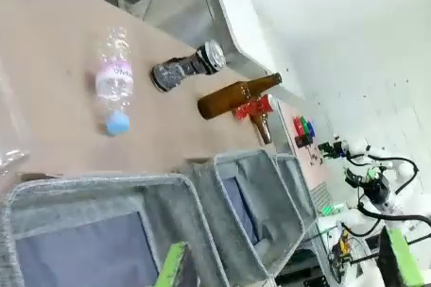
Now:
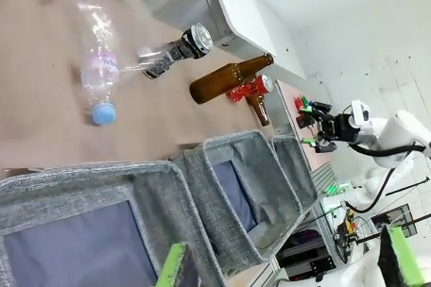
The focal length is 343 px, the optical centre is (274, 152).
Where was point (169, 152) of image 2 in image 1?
[177, 166]
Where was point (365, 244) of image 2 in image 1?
[358, 265]
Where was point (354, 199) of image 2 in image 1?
[349, 220]
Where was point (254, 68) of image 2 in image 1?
[261, 87]
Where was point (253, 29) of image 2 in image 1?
[257, 48]
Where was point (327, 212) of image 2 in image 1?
[322, 232]
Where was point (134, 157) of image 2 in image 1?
[147, 168]
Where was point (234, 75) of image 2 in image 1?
[243, 93]
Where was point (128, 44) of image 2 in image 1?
[140, 57]
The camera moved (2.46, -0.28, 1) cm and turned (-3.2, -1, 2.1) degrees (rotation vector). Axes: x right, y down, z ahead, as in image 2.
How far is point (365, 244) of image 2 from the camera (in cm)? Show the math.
Same point in image 1: (358, 265)
Lens distortion: too large to triangulate
Estimated depth ~ 254.4 cm
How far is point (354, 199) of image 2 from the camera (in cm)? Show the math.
Same point in image 1: (349, 220)
Lens distortion: small
Without the rotation = (349, 220) rotated by (3.2, 1, -2.1) degrees = (357, 198)
Shift in x = 357 - 354 = 3 px, too small to triangulate
Estimated depth ~ 199.6 cm
